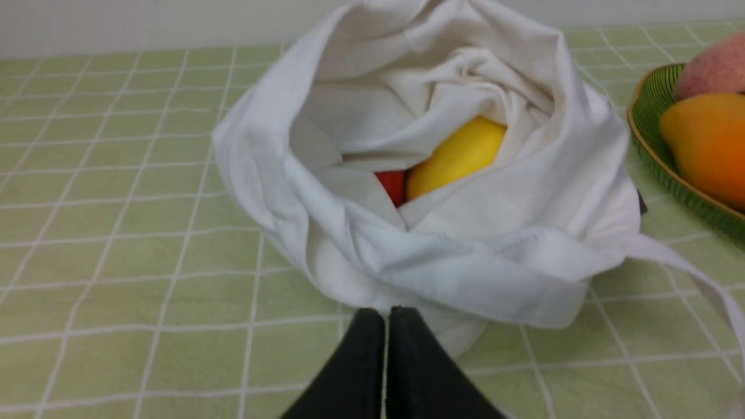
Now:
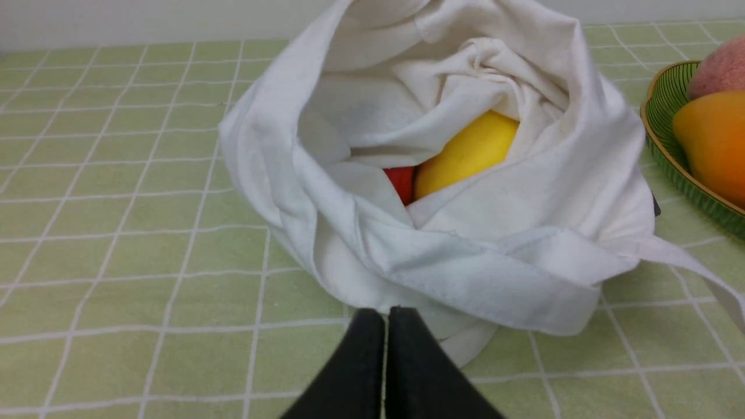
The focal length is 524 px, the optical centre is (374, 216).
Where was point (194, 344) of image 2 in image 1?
[189, 343]
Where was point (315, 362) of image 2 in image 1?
[309, 359]
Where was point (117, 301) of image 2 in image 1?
[112, 302]
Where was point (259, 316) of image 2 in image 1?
[253, 314]
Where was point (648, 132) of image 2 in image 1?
[634, 133]
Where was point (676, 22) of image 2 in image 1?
[662, 25]
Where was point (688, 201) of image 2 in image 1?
[675, 197]
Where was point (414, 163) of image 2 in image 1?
[404, 167]
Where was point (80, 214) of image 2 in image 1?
[75, 218]
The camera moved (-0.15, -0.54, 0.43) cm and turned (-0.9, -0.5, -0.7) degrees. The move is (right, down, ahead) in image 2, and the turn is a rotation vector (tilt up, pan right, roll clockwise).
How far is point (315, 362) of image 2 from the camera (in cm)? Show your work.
In image 1: (309, 359)
Lens distortion: small
With the camera's turn undone = (309, 359) rotated by (0.9, 0.5, 0.7) degrees = (312, 349)
Parallax in y = 349 - 362 = -13 px
Pixels from centre = 349 - 216 = 133 px
Depth = (focal length · move down - pixels from centre · move ahead) / parallax = (524 · (-0.54) - 133 · 0.43) / (-13) = (-282.96 - 57.19) / (-13) = -340.15 / (-13) = 26.2 cm
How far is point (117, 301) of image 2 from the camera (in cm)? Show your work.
In image 1: (112, 302)
Lens distortion: small
With the camera's turn undone = (112, 302) rotated by (0.9, 0.5, 0.7) degrees = (117, 290)
Parallax in y = 290 - 301 = -11 px
Pixels from centre = 290 - 216 = 74 px
Depth = (focal length · move down - pixels from centre · move ahead) / parallax = (524 · (-0.54) - 74 · 0.43) / (-11) = (-282.96 - 31.82) / (-11) = -314.78 / (-11) = 28.6 cm
